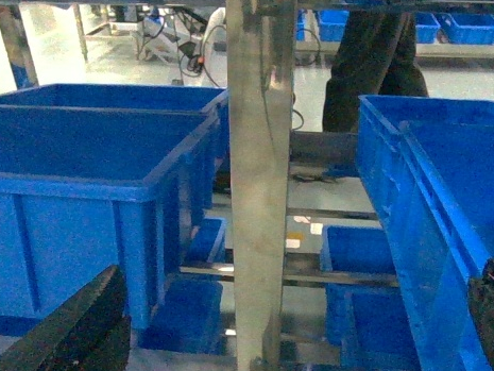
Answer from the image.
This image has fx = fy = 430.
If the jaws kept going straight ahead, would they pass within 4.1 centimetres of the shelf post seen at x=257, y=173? Nope.
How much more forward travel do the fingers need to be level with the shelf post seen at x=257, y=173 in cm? 16
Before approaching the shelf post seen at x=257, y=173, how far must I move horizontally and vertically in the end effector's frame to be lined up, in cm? 1 to the left; 7 down
